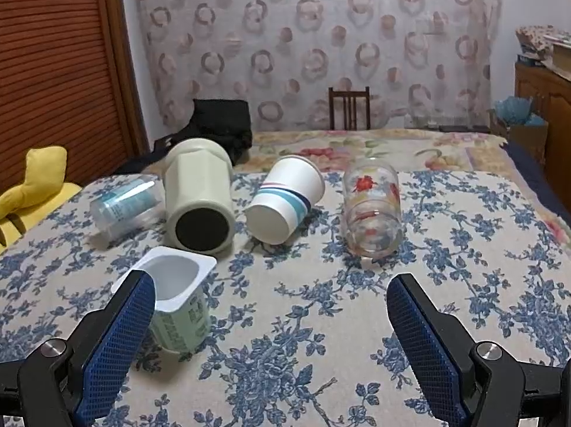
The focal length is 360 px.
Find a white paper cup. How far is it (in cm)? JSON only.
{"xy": [291, 188], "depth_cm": 36.8}
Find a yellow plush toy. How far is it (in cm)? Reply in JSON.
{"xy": [2, 223], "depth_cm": 63.1}
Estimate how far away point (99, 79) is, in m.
1.230
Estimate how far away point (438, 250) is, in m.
0.320
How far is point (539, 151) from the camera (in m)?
1.462
